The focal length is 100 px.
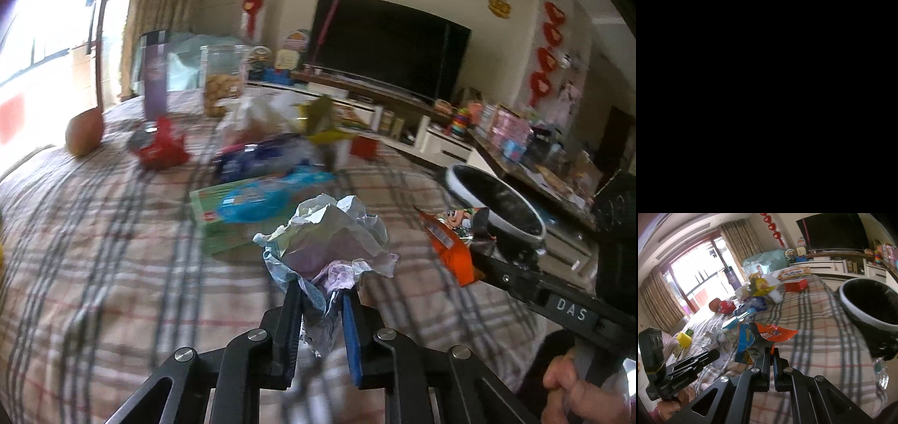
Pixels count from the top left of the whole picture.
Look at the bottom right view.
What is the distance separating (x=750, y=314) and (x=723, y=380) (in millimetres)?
206

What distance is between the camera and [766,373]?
77mm

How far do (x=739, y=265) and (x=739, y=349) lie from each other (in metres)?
2.58

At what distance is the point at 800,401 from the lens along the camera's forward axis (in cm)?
4.4

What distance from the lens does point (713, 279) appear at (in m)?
2.88

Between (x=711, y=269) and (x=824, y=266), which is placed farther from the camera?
(x=711, y=269)

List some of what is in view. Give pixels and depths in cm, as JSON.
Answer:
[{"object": "bin", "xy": [849, 308], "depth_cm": 13.8}, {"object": "orange snack packet", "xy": [768, 334], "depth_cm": 13.0}, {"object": "yellow cup", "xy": [684, 342], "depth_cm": 34.8}]

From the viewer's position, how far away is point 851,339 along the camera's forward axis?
11.2cm

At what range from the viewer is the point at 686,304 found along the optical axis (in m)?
1.77

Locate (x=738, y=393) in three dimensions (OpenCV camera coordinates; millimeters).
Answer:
(-20, 44, 50)

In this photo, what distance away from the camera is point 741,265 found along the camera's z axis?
2.11 metres

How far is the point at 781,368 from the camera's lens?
8.3 cm

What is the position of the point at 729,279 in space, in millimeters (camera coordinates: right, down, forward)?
(-250, -276, 534)

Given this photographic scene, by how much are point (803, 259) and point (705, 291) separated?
314.9cm

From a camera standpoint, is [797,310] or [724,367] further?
[797,310]

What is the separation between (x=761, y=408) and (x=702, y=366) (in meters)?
0.12

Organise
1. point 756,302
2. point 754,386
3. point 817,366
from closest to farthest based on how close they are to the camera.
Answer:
point 754,386 → point 817,366 → point 756,302
